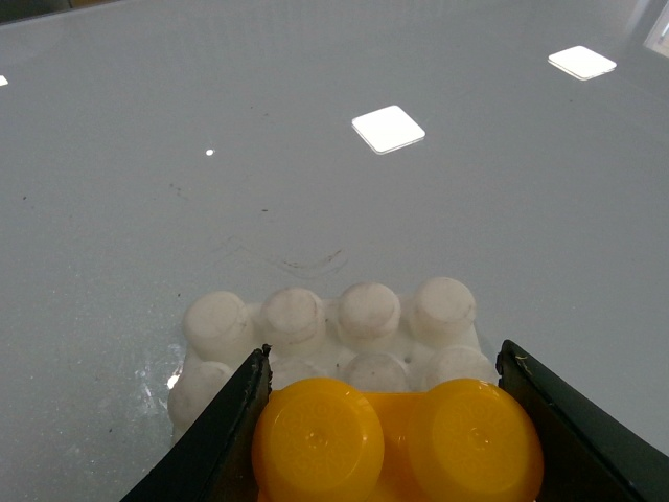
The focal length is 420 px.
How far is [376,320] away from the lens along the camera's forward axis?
159mm

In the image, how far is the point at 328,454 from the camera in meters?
0.075

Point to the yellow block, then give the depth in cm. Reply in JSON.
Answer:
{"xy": [397, 440], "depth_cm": 8.5}

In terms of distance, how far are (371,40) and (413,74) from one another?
0.225ft

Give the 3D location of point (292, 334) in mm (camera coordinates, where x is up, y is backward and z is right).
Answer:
(-30, -160, -16)

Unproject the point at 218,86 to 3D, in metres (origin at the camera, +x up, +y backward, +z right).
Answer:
(0.138, -0.337, -0.094)

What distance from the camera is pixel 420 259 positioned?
0.224 meters

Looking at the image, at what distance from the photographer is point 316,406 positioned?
80 millimetres

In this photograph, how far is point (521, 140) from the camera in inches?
11.35

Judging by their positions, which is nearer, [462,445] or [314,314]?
[462,445]

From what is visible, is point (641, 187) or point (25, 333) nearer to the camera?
point (25, 333)

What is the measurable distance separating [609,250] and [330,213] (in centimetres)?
15.6

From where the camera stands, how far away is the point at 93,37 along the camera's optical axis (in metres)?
0.392

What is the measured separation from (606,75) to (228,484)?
1.350 ft

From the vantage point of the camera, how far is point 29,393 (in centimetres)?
18.4

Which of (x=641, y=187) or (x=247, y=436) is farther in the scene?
(x=641, y=187)

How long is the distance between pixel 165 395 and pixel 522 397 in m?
0.152

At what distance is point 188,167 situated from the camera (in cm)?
27.4
